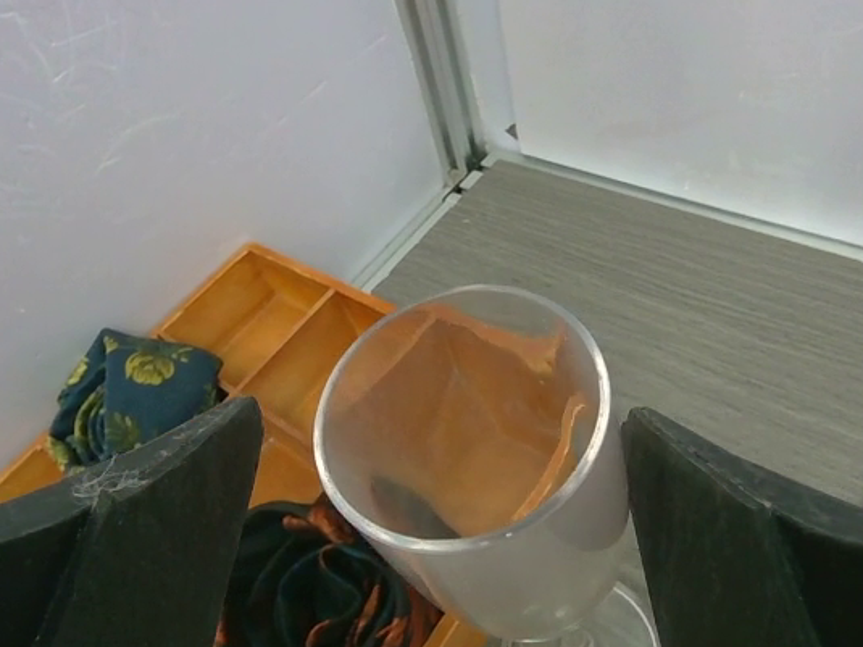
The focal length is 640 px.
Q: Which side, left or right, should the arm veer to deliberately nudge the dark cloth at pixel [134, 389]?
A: left
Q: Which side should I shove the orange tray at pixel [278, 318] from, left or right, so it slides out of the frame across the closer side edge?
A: right
